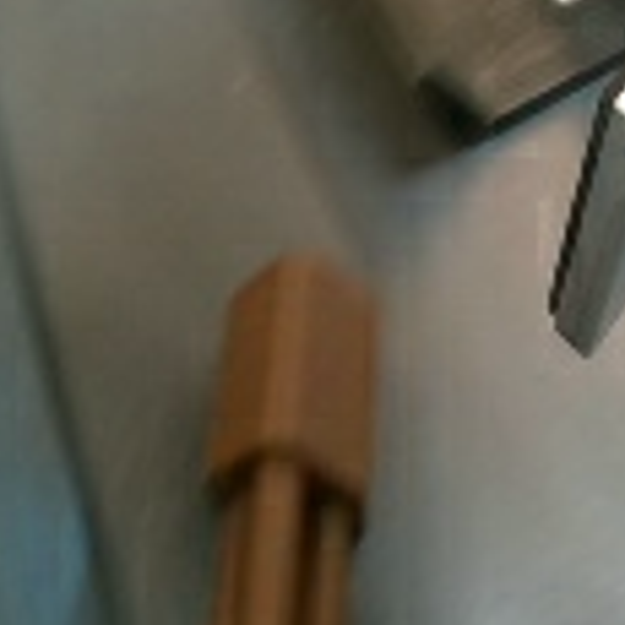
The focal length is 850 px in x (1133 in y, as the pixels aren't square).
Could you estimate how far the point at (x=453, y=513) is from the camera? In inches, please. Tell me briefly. The camera is 8.8 inches from the point at (x=453, y=513).
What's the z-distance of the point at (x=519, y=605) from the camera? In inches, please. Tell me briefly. 8.4 inches, roughly.
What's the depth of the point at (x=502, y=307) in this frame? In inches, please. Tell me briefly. About 9.8 inches.
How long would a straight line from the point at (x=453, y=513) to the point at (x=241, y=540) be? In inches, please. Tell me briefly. 2.4 inches
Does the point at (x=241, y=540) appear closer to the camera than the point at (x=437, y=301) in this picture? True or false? True
